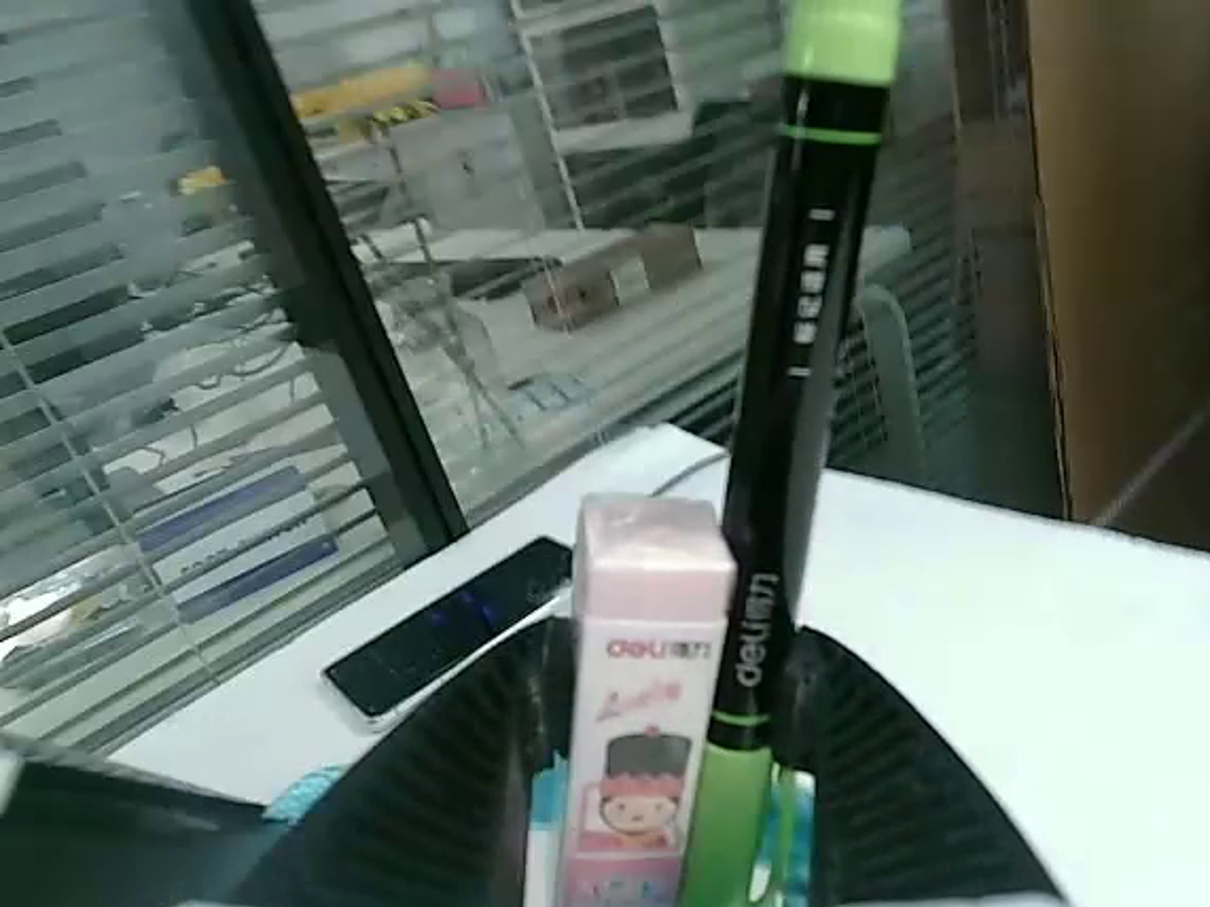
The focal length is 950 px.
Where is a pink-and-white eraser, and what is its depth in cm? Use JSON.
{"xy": [638, 723], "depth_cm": 13.0}
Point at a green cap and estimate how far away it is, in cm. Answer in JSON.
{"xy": [842, 39], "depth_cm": 10.2}
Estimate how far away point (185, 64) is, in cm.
57.9
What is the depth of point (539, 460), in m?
0.832
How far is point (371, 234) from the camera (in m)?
0.687
